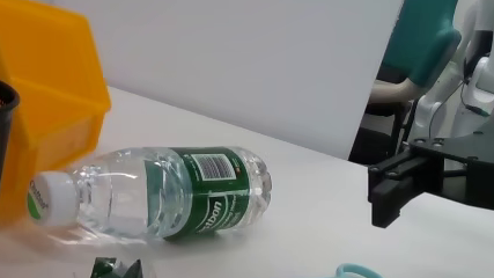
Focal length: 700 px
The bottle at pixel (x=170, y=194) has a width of 57 mm.
